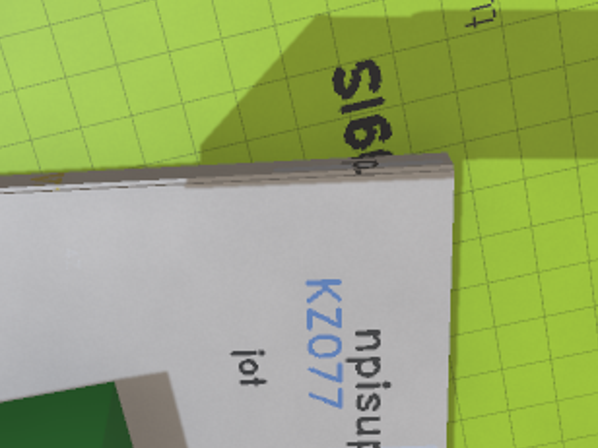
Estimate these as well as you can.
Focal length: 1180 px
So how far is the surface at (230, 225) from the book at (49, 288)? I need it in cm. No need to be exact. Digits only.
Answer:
4
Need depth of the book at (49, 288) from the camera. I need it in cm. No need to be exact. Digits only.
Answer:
25
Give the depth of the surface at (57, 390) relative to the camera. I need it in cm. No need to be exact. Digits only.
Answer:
26
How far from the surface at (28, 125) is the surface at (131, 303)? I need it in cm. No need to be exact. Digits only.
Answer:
4
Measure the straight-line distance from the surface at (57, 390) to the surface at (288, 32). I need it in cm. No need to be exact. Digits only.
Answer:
9
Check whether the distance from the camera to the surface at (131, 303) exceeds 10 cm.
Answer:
yes
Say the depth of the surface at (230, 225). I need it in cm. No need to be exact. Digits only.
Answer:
25
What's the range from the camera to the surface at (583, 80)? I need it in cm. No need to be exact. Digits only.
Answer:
25
